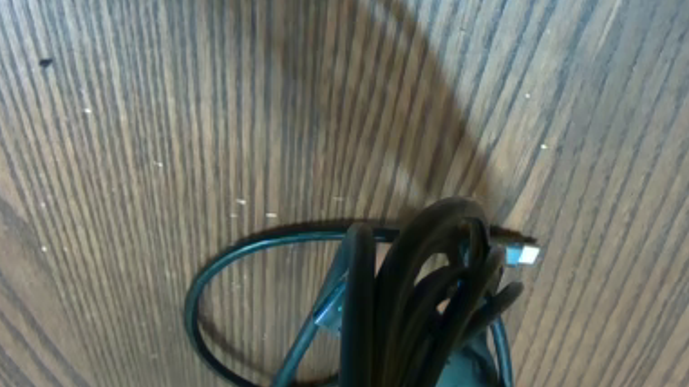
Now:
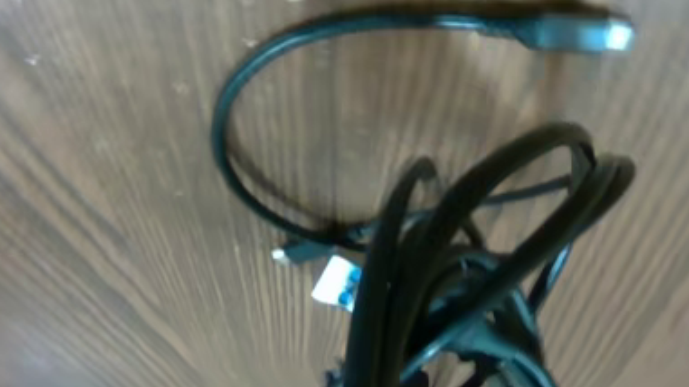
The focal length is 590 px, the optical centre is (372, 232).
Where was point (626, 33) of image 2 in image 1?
[534, 251]
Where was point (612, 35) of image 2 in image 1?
[523, 253]
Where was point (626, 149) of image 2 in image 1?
[548, 330]
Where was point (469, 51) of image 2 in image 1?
hidden
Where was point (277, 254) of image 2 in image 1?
out of view
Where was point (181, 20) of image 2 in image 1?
[178, 225]
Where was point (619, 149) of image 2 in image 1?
[542, 331]
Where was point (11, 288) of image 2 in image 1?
out of view
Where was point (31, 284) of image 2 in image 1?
out of view
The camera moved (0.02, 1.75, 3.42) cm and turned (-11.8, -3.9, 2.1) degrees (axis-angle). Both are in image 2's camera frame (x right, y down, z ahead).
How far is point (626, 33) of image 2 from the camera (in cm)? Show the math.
Match in image 1: (534, 251)
Lens distortion: small
With the camera's turn undone = (534, 251) rotated by (11.8, 3.9, -2.1) degrees = (580, 120)
Parallax in y = 120 - 33 = 87 px
Pixels from centre = 120 - 232 = -112 px
Depth = (focal length * move down - pixels from centre * move ahead) / parallax = (590 * 1.75 - (-112) * 3.42) / 87 = (1032.5 - (-383.04)) / 87 = 1415.54 / 87 = 16.3 cm
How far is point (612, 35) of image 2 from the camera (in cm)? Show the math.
Match in image 1: (523, 253)
Lens distortion: small
With the camera's turn undone = (523, 253) rotated by (11.8, 3.9, -2.1) degrees = (568, 123)
Parallax in y = 123 - 35 = 88 px
Pixels from centre = 123 - 232 = -109 px
Depth = (focal length * move down - pixels from centre * move ahead) / parallax = (590 * 1.75 - (-109) * 3.42) / 88 = (1032.5 - (-372.78)) / 88 = 1405.28 / 88 = 16.0 cm
